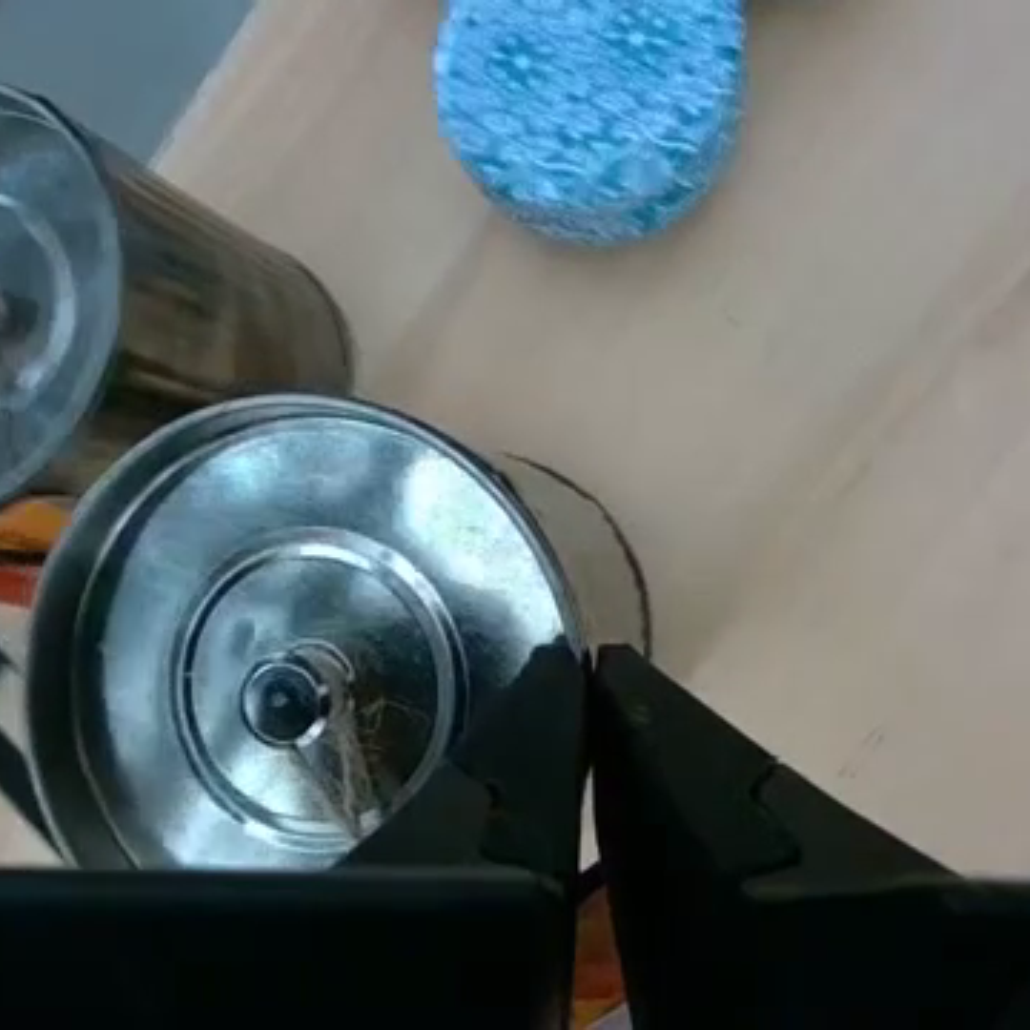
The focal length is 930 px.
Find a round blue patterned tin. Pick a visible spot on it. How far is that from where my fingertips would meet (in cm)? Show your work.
Where the fingertips would meet: at (577, 686), depth ≈ 11.0 cm
Round blue patterned tin: at (587, 87), depth ≈ 17.9 cm
Ahead = object depth - fingertip depth = 17.9 - 11.0 = 6.9 cm
Right of the fingertips ≈ 0.9 cm
Down from the fingertips ≈ -10.4 cm
Total distance = sqrt(ahead^2 + right^2 + down^2) = sqrt(6.9^2 + 0.9^2 + (-10.4)^2) = 12.5 cm
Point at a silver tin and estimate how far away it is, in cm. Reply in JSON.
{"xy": [30, 304], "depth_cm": 16.1}
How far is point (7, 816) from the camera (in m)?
0.43
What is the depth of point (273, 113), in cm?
24.3
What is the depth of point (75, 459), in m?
0.16
